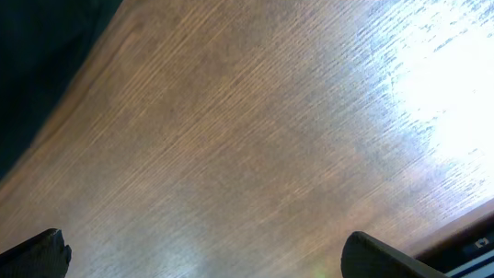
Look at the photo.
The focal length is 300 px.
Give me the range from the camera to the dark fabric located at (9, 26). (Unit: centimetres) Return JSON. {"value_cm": 20.0}
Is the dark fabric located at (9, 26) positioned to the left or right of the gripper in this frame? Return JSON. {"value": "left"}
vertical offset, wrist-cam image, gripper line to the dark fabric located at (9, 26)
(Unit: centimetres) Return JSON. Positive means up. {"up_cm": 5.6}
